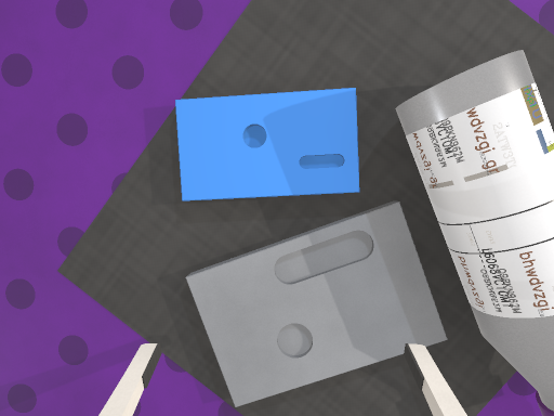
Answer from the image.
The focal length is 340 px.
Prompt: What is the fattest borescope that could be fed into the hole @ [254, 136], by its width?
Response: Approx. 1.3 centimetres.

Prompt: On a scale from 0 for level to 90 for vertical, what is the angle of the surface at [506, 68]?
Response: Approx. 15°.

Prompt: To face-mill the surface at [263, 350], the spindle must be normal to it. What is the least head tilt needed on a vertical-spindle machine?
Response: Approx. 0°.

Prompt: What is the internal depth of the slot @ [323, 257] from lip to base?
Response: Approx. 0.4 centimetres.

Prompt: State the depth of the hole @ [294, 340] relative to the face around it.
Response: Approx. 0.3 centimetres.

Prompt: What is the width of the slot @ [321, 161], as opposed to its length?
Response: Approx. 0.7 centimetres.

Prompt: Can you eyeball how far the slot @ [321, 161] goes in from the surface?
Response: Approx. 0.4 centimetres.

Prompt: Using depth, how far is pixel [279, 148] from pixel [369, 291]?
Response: Approx. 9.6 centimetres.

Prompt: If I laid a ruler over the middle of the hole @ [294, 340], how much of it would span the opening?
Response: Approx. 2.1 centimetres.

